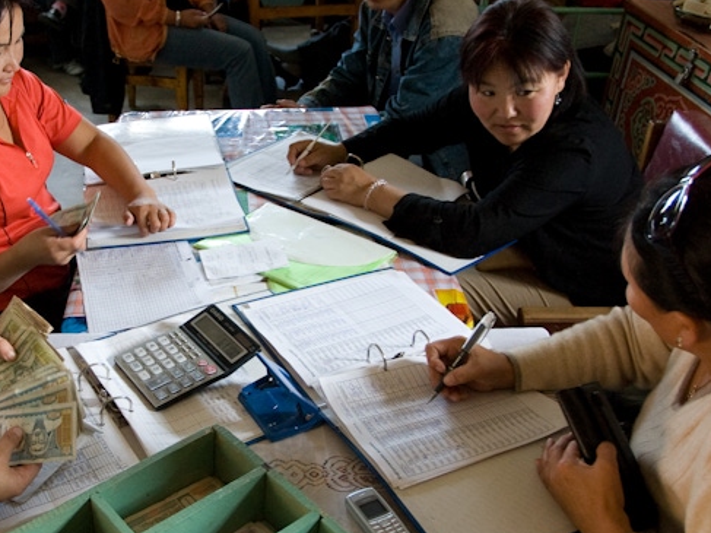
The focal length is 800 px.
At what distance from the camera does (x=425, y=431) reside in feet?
3.92

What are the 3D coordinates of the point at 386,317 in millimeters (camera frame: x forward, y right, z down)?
(1472, 50, 93)

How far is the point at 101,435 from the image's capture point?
114 cm

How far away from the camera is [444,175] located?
2.43 metres

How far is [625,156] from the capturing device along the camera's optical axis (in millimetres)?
1986

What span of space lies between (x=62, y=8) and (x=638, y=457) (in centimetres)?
430

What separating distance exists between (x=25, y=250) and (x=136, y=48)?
7.07 ft

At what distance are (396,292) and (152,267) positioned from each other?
0.50 m

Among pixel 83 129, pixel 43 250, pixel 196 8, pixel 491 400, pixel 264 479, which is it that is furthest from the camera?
pixel 196 8

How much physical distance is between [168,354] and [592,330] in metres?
0.68

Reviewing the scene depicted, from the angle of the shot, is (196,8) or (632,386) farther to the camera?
(196,8)

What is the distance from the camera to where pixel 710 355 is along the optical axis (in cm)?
104

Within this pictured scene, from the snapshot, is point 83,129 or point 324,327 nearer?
point 324,327

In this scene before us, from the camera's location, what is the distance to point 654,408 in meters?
1.20

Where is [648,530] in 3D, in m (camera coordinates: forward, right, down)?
(1.07, 0.36, 0.33)

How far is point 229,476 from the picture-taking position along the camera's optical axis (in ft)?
3.48

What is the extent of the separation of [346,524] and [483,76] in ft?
3.64

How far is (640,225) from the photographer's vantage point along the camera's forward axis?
3.45 feet

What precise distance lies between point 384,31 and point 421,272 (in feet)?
3.93

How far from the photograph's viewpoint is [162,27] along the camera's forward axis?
351cm

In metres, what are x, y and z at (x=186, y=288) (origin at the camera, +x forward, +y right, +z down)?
(1.55, -0.34, 0.04)

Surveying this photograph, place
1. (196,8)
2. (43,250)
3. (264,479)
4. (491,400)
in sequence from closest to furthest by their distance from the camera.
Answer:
(264,479) < (491,400) < (43,250) < (196,8)

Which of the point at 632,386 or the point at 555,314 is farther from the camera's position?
the point at 555,314
